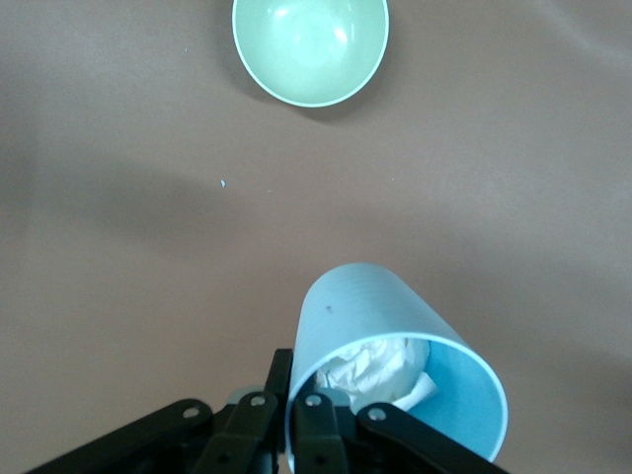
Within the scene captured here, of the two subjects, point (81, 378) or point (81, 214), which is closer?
point (81, 214)

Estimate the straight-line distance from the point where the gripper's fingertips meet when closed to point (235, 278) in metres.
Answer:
0.285

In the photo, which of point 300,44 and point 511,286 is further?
point 511,286

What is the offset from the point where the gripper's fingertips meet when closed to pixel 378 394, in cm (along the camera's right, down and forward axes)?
(3.7, 0.7, 0.8)

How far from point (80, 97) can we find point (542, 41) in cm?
47.5

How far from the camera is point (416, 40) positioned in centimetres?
38.5

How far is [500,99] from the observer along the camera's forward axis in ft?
1.333

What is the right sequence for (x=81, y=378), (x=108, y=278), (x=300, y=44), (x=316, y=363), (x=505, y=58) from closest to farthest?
(x=316, y=363) < (x=300, y=44) < (x=505, y=58) < (x=108, y=278) < (x=81, y=378)

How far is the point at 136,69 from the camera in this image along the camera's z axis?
37.5cm

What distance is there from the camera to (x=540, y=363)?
0.494m

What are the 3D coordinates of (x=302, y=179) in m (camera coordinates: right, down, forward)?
(-0.018, -0.067, 0.413)

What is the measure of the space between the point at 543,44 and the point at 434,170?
0.167 meters

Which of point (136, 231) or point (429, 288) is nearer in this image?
point (136, 231)

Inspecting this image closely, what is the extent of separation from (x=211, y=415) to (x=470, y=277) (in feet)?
1.328

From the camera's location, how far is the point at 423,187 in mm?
424

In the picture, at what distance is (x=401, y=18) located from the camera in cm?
37.9

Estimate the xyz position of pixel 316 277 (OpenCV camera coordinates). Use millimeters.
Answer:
(-3, 42, 443)

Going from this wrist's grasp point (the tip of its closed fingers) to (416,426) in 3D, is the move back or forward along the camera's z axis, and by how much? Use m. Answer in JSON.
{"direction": "back", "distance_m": 0.060}

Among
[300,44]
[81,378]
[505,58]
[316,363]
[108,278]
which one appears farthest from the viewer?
[81,378]

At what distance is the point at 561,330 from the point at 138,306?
519 mm

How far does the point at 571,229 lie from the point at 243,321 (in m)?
0.403

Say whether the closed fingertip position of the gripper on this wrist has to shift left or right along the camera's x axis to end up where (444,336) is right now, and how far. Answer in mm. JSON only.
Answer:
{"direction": "right", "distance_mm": 51}

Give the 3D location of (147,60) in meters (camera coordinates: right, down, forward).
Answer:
(-0.169, -0.178, 0.373)

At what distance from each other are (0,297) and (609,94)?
707mm

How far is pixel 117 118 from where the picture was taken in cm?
38.5

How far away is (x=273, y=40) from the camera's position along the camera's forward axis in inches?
14.26

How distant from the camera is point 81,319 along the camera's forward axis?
43.5cm
